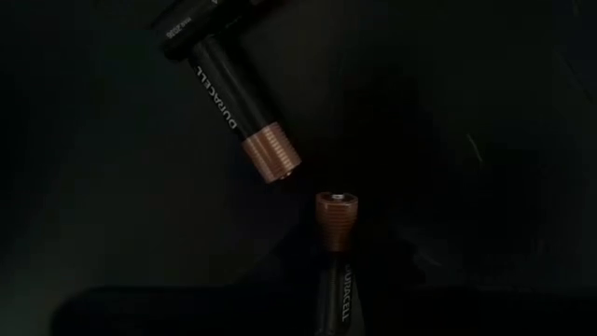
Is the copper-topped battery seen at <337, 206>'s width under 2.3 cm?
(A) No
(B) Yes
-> (B)
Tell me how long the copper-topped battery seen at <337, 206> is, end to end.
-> 1.8 cm
